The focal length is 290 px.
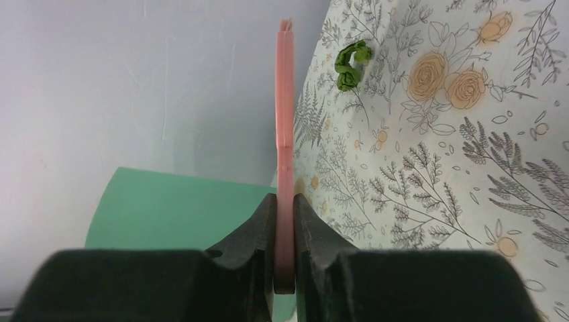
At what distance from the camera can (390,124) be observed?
26.7 cm

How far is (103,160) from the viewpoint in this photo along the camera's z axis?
1.748 ft

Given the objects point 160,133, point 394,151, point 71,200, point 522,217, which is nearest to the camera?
point 522,217

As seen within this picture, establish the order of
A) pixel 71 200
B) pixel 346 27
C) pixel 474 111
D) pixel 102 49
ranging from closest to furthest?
pixel 474 111, pixel 346 27, pixel 102 49, pixel 71 200

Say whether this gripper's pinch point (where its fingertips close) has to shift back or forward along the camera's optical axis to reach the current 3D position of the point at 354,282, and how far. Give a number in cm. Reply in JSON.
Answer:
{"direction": "back", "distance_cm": 11.7}

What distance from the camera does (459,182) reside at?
0.639 ft

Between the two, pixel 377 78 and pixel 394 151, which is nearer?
pixel 394 151

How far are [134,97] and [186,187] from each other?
0.195 metres

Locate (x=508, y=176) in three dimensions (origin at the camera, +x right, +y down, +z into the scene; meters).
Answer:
(0.128, 0.007, 0.165)

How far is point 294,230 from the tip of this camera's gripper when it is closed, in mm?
36

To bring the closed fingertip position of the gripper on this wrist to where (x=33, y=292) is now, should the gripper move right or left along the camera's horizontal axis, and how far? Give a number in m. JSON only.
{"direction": "left", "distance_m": 0.026}

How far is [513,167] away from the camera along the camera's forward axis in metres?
0.163

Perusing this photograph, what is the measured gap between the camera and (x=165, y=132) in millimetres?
527

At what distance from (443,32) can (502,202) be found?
5.25 inches

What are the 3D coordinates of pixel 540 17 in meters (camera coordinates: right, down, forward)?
(0.140, -0.081, 0.159)

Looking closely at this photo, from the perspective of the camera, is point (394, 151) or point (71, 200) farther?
point (71, 200)

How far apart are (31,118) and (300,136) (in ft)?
1.423

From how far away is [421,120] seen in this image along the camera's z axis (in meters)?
0.231

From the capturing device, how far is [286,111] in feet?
0.495

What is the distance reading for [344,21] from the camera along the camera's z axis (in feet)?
1.203

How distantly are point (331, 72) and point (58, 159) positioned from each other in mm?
496

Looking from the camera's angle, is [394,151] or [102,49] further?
[102,49]

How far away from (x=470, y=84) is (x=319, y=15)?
1.093 ft

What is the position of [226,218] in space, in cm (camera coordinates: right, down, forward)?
(-7.9, 7.0, 37.7)

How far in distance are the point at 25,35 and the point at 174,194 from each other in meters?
0.303

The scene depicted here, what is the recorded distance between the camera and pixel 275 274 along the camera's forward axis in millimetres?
113

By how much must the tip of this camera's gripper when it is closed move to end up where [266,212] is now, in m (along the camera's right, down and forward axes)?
(-0.007, 0.000, -0.037)
